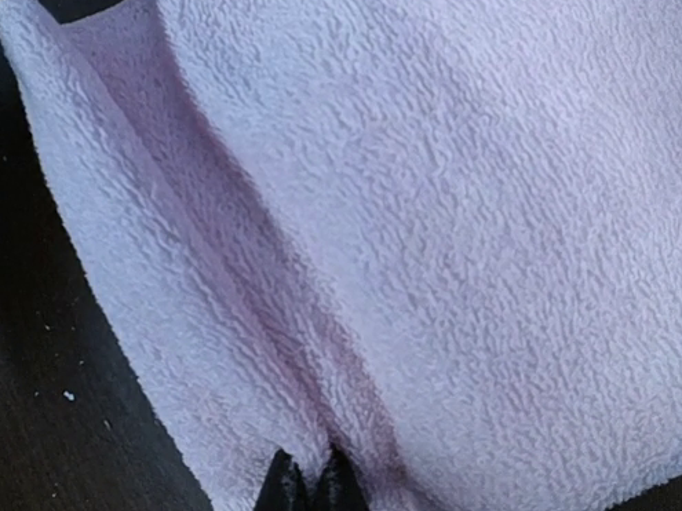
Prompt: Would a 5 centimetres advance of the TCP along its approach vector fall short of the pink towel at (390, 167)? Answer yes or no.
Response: No.

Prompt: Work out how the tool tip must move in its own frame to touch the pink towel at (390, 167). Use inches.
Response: right: 0.6; up: 2.4; forward: 1.0

